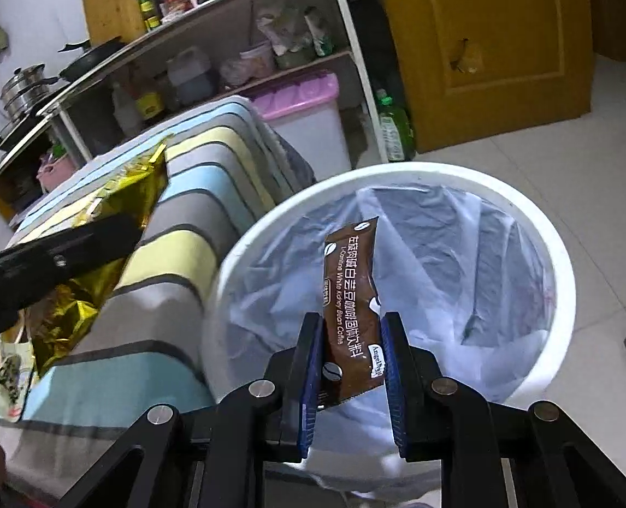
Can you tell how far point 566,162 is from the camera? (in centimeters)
It's roughly 84.4 centimeters from the lens.

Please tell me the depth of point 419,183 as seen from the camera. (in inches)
I'd say 10.6 inches.

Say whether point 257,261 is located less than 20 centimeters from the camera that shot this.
no

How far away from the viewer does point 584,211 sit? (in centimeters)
Roughly 69.7 centimeters.

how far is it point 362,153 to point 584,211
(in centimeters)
Best guess: 81.8 centimeters.

